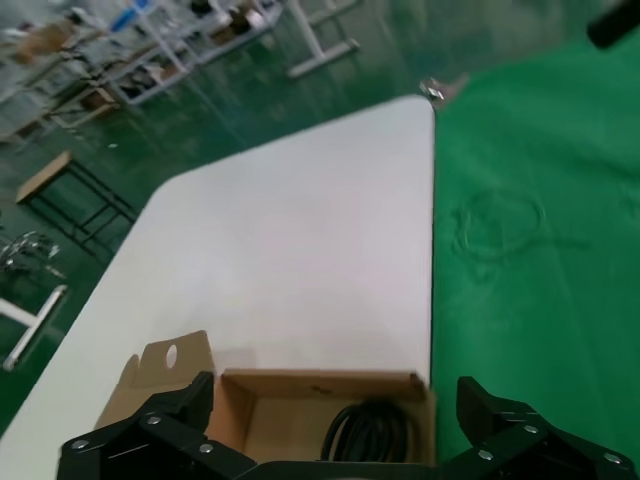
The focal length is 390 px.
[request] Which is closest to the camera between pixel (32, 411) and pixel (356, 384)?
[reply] pixel (356, 384)
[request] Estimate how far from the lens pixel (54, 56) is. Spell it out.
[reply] three hundred eighty-one centimetres
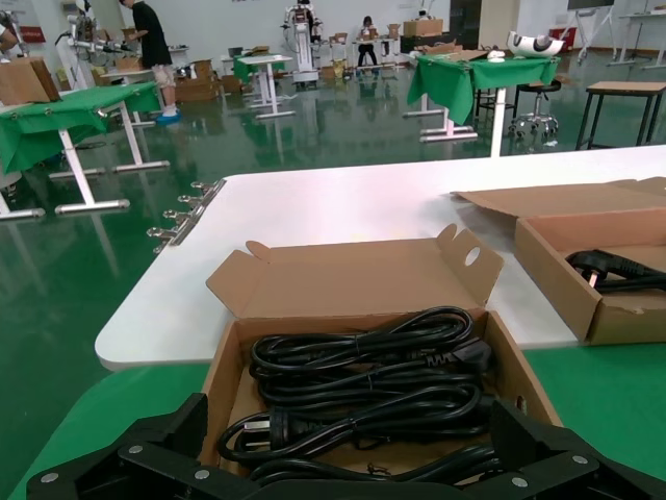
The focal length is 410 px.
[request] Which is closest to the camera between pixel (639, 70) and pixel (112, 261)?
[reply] pixel (112, 261)
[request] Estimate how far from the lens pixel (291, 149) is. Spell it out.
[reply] three hundred ninety-two centimetres
